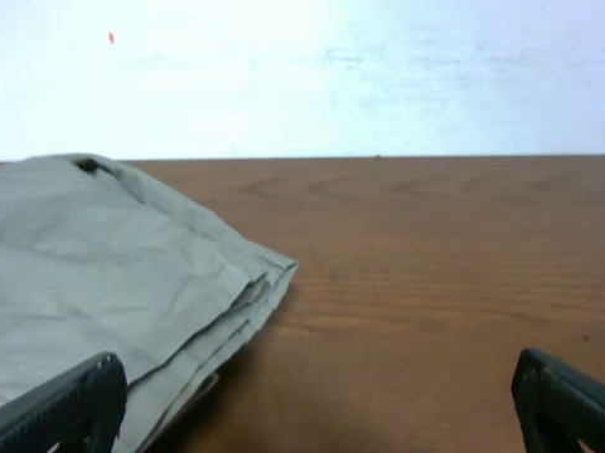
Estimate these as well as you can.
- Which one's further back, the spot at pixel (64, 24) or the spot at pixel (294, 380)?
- The spot at pixel (64, 24)
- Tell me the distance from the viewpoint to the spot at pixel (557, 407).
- 78 mm
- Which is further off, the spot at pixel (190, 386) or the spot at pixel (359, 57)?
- The spot at pixel (359, 57)
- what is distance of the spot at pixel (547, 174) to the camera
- 571 mm
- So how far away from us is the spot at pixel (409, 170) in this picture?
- 577 mm
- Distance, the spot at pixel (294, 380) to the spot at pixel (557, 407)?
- 226 mm
